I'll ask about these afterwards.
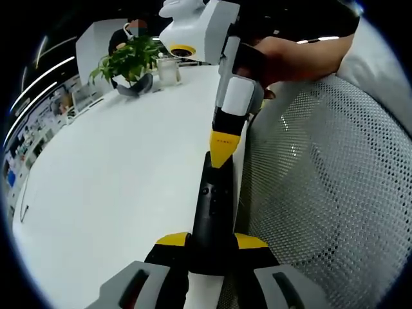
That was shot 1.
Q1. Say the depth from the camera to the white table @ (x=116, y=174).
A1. The camera is 182mm from the white table @ (x=116, y=174).

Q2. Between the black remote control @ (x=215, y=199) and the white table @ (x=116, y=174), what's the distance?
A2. 171mm or so.

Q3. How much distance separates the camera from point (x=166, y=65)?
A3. 442mm.

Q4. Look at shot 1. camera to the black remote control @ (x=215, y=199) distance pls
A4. It's 127mm away.

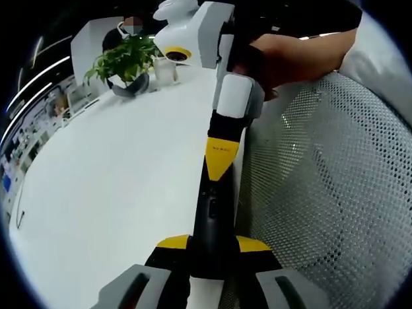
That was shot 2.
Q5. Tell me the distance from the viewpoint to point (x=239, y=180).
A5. It's roughly 170mm from the lens.

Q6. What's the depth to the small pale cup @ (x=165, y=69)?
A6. It's about 504mm away.

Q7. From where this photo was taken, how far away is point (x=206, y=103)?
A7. That's 357mm.

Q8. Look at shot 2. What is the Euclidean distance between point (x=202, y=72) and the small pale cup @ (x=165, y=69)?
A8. About 307mm.

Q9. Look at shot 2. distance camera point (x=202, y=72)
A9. 742mm, roughly.

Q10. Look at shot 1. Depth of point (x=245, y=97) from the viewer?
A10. Depth: 97mm.

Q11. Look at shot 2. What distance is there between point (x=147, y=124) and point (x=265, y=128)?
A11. Around 251mm, point to point.

